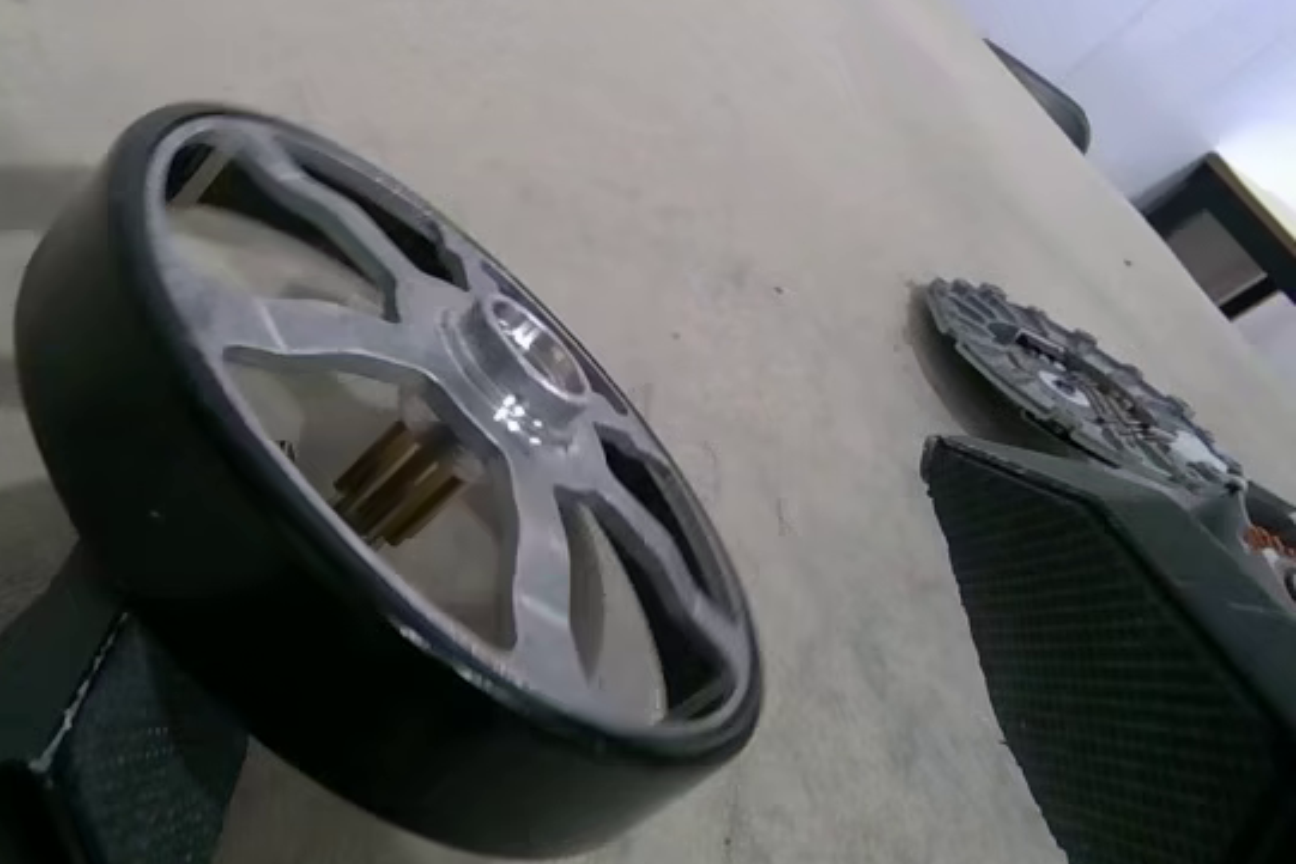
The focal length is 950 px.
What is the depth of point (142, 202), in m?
0.072
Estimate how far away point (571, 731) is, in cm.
6.6
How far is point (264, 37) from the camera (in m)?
0.170
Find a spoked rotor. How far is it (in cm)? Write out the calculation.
Pixel: (535, 539)
Edges: (81, 202), (673, 793)
Size in the image = √((673 - 81)² + (793 - 202)²) = 837 px
True size ≈ 6.7 cm
Distance from the camera = focal length · true size / size in the image = 950 · 6.7 / 837 = 7.6 cm
